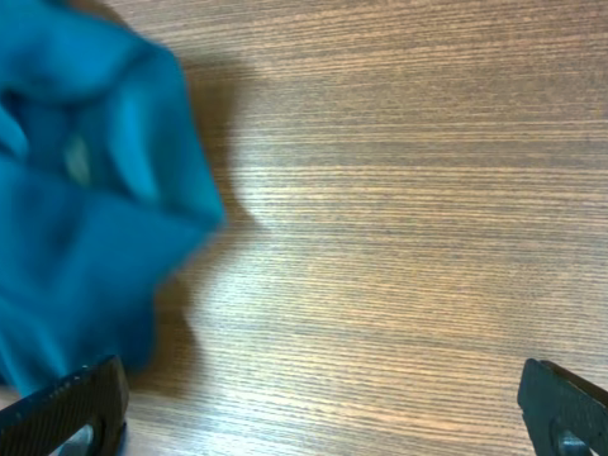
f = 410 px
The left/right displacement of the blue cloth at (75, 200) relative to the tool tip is 16 cm left.
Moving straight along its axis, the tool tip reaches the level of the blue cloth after 16 cm.
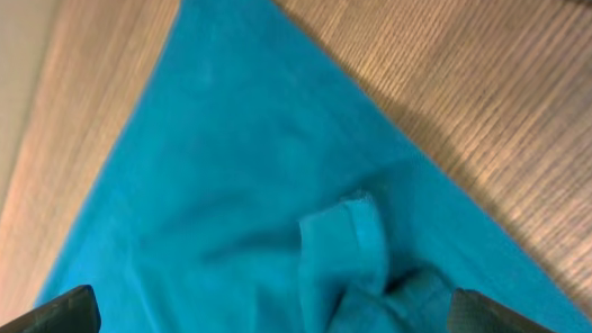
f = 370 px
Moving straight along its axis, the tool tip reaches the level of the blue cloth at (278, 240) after 10 cm.
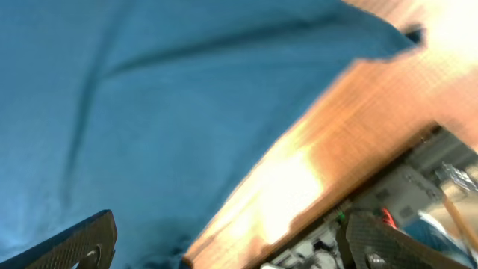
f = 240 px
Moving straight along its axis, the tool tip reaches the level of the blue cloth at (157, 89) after 22 cm.
